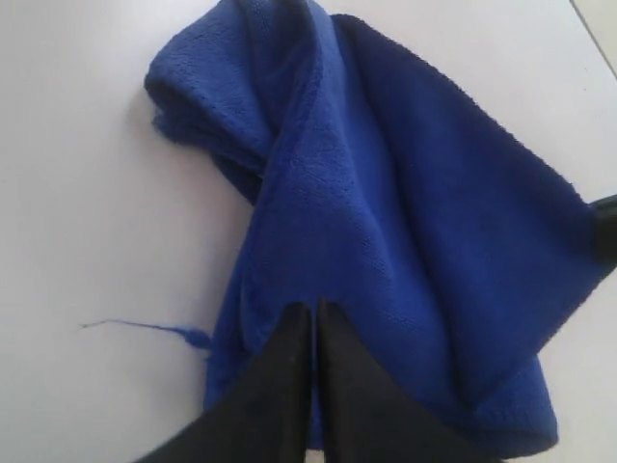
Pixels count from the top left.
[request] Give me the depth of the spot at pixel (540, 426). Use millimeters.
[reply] Estimated at 202 millimeters.
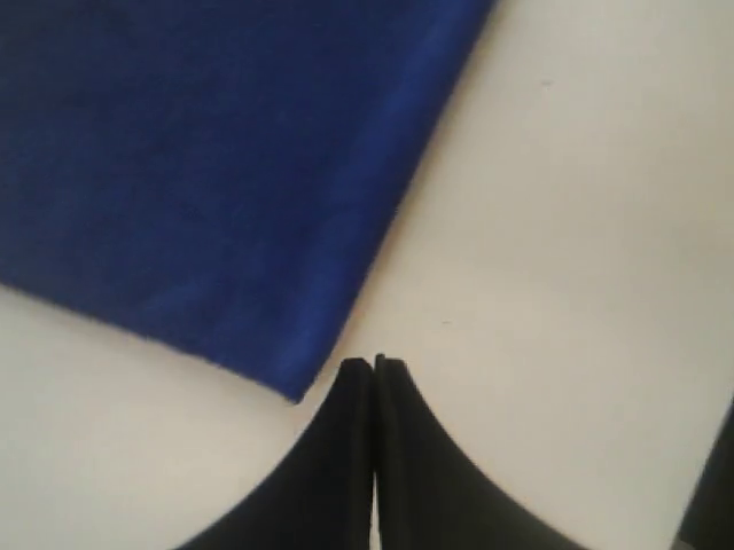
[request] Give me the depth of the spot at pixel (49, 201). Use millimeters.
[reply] Estimated at 190 millimeters.
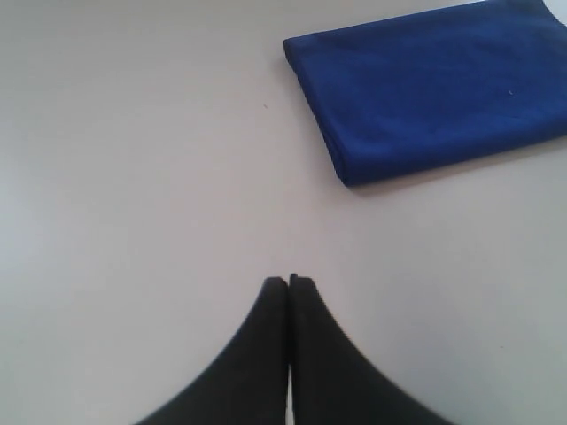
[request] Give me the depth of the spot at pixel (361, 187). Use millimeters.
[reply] Estimated at 377 millimeters.
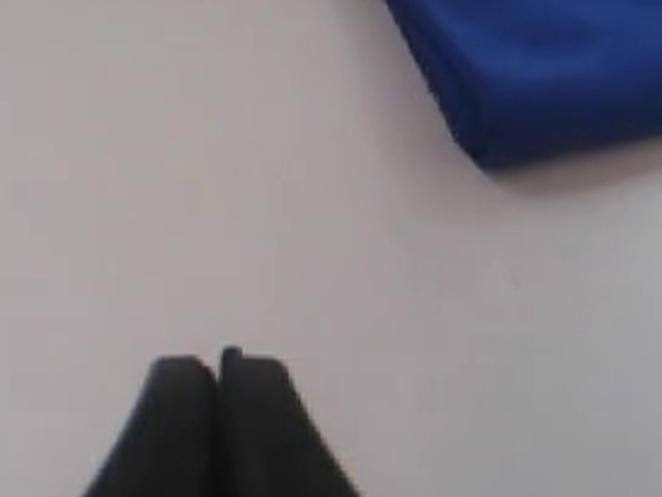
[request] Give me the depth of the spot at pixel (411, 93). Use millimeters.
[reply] Estimated at 399 millimeters.
